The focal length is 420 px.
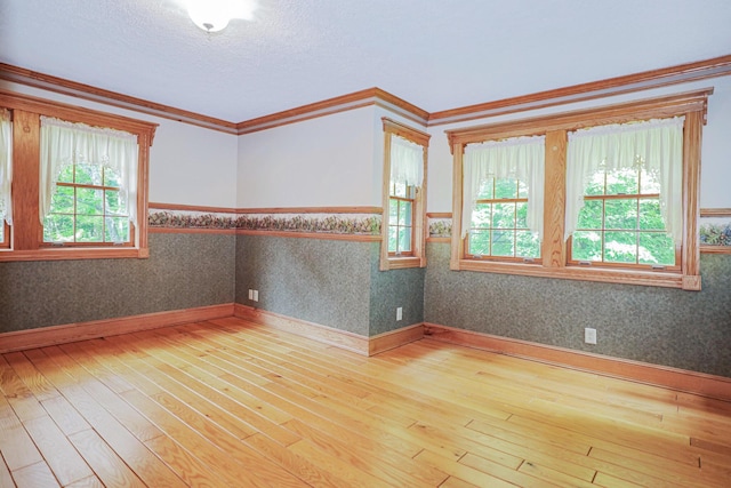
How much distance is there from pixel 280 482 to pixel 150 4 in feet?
8.95

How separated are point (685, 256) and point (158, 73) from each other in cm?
453

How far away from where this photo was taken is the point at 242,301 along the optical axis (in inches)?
205

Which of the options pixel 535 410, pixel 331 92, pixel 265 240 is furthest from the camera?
pixel 265 240

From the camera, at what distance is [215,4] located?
2.40 meters

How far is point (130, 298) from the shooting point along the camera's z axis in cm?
439

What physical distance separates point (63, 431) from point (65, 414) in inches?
9.4

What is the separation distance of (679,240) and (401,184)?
8.06 ft

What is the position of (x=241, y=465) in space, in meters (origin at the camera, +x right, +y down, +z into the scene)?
(-0.61, 1.09, 2.06)

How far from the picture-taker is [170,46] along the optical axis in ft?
9.98

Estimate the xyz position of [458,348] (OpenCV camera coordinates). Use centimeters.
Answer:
(94, 105, 422)

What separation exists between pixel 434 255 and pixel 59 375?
136 inches

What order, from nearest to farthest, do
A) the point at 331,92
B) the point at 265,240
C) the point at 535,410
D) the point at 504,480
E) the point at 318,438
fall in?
the point at 504,480 < the point at 318,438 < the point at 535,410 < the point at 331,92 < the point at 265,240

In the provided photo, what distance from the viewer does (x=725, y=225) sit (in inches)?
121

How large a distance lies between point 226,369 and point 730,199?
405 cm

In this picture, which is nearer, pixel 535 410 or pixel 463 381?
pixel 535 410

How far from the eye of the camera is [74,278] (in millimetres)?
4008

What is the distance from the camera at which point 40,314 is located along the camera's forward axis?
3814 millimetres

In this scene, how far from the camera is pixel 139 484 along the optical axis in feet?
6.20

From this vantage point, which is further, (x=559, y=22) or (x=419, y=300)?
(x=419, y=300)

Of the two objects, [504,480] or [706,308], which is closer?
[504,480]

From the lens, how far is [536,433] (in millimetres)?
2463

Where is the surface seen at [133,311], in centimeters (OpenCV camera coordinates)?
(-245, 71, 442)
